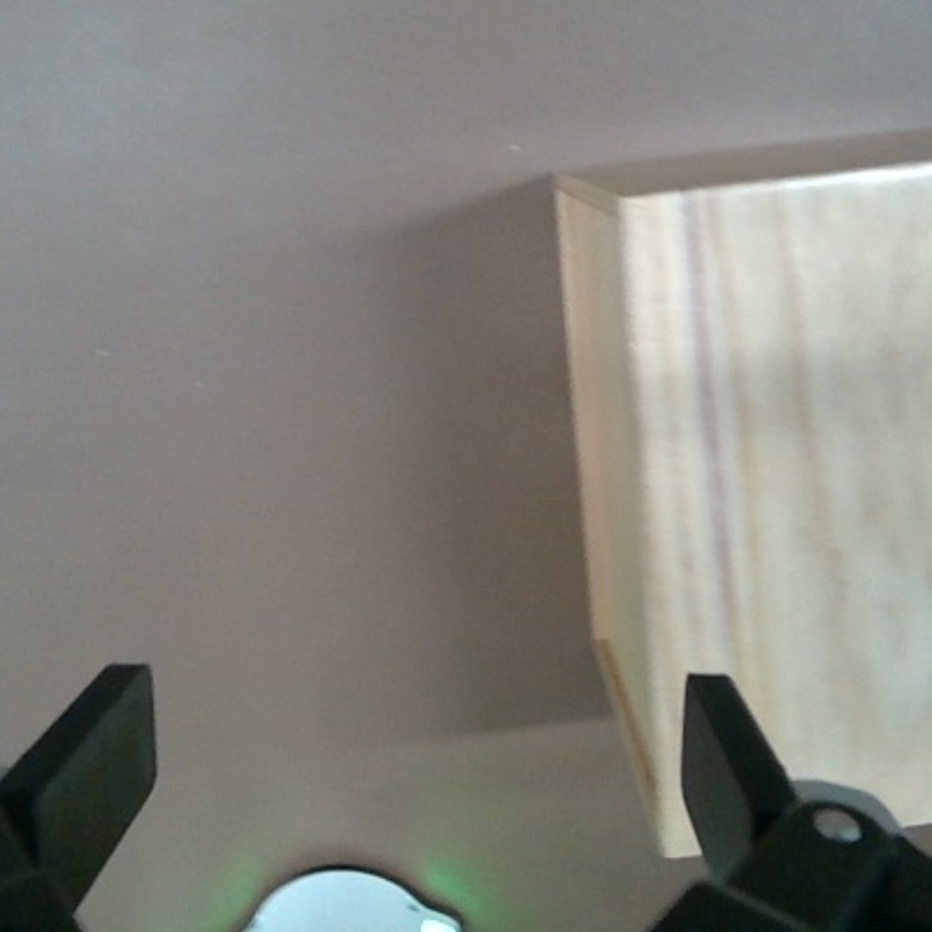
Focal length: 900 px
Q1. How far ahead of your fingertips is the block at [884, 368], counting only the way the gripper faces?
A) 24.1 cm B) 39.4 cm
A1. A

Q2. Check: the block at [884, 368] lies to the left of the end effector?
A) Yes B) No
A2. B

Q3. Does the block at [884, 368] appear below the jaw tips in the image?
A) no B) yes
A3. A

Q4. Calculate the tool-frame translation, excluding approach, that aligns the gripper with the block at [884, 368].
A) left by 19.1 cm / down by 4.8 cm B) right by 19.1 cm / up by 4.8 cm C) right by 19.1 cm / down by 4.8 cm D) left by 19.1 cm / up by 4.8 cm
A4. B

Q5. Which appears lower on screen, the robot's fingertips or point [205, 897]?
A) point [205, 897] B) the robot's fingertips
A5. A

